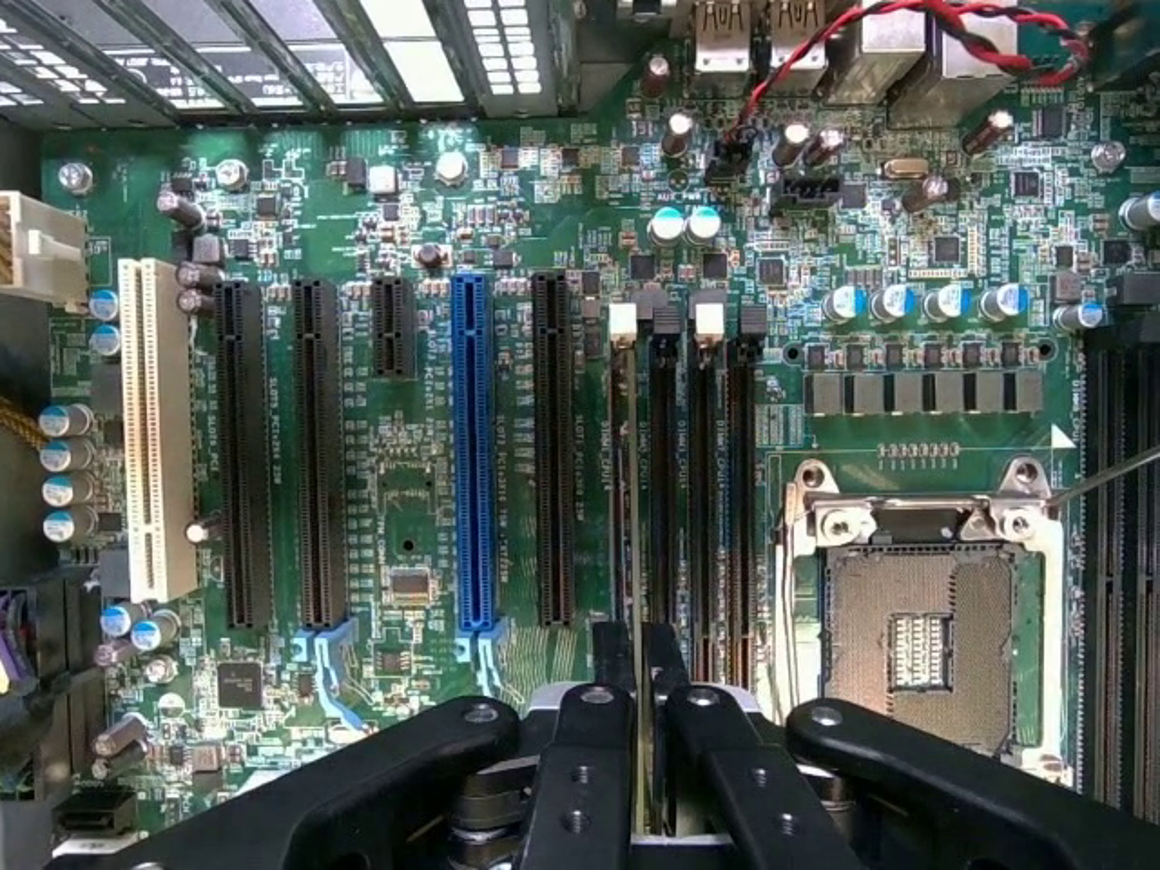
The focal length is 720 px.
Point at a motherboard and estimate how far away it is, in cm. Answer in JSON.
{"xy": [425, 399], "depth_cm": 19.0}
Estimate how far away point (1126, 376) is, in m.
0.184
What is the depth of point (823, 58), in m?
0.167
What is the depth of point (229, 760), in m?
0.193
